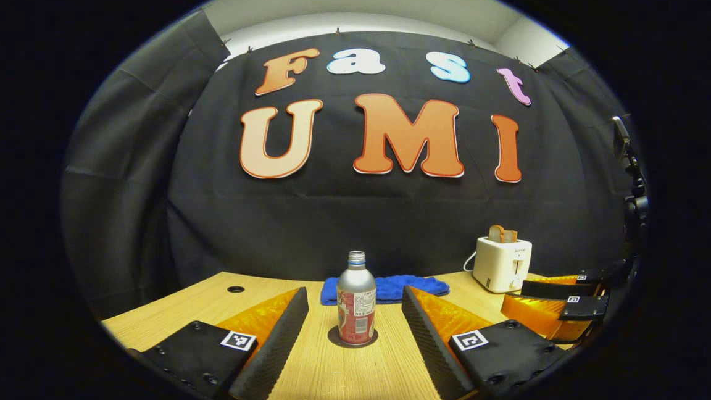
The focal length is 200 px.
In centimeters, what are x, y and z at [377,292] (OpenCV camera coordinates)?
(5.4, 25.5, 42.8)

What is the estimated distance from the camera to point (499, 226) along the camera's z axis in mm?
486

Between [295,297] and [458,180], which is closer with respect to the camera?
[295,297]

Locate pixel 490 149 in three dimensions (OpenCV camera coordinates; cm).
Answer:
(51.8, -22.4, 60.5)

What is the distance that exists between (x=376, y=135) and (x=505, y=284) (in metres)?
0.622

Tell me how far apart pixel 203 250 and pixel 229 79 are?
0.865m

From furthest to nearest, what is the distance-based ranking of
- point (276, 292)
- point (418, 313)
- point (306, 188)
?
point (306, 188)
point (276, 292)
point (418, 313)

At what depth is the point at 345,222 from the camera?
0.570 meters

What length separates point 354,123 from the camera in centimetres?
57.8

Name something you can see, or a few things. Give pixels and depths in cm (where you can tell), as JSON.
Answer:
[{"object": "dark round coaster", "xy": [370, 341], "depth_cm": 24.9}, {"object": "silver water bottle", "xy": [357, 302]}]

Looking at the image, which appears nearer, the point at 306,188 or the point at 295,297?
the point at 295,297

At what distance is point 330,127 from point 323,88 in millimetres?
211

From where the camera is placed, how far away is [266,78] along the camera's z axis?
64.2 cm

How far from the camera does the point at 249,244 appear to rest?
0.558 metres

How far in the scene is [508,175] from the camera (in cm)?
56.6

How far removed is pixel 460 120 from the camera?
23.09 inches

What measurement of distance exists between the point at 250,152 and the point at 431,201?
0.611m

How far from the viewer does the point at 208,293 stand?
0.363m
